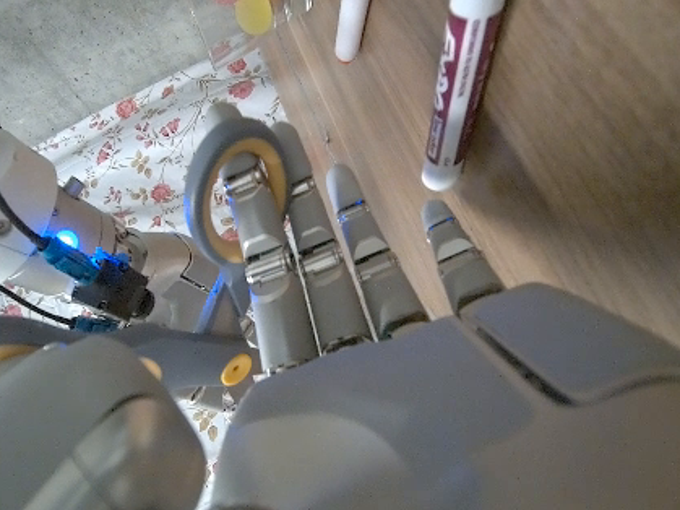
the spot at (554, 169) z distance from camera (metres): 0.135
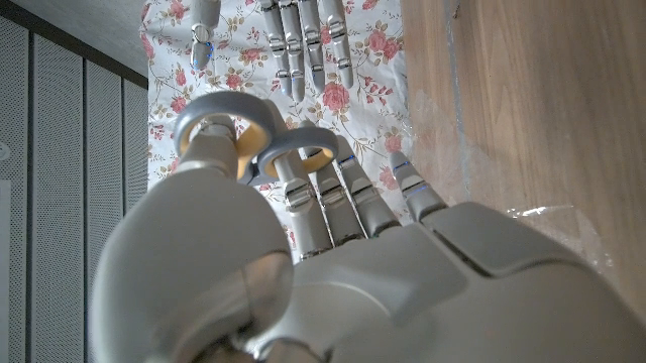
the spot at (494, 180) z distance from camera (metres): 0.259
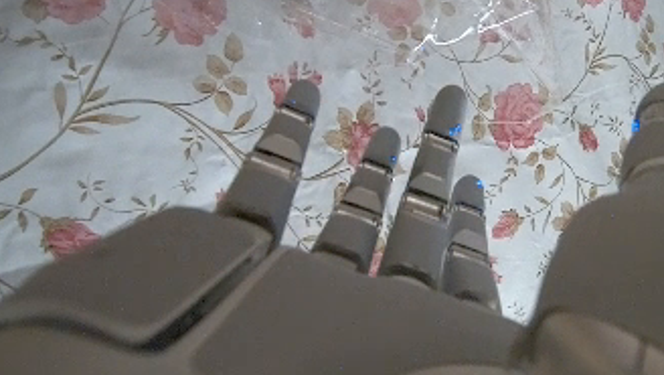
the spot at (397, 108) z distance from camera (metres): 0.518
